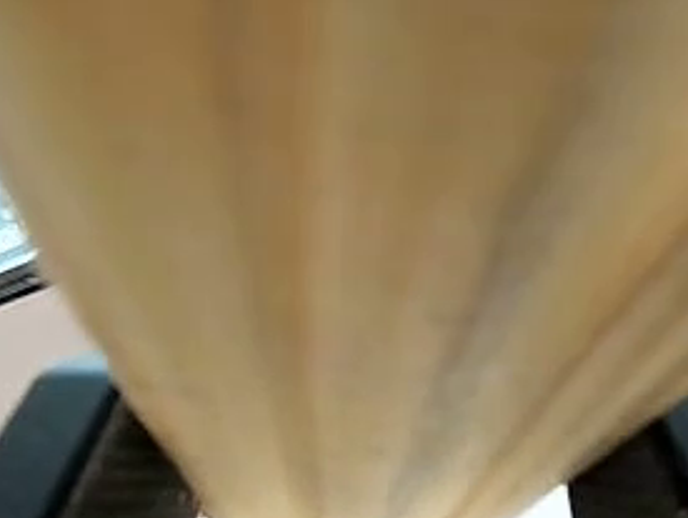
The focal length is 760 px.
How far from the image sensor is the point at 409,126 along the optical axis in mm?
47

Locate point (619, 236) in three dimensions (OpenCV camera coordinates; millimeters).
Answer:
(18, -1, 47)

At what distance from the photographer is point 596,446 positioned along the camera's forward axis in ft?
0.234

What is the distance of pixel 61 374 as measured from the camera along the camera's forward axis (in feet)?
0.254

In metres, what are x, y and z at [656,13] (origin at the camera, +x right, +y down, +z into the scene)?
(0.018, -0.014, 0.043)

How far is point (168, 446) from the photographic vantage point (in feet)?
0.267

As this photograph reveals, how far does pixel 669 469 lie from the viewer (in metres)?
0.064

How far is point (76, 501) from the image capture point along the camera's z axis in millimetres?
65

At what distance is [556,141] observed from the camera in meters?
0.045

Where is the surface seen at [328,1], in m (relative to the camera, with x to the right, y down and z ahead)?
(-0.001, -0.016, 0.047)

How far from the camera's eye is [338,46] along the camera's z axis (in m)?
0.048

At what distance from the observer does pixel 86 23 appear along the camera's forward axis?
49 millimetres
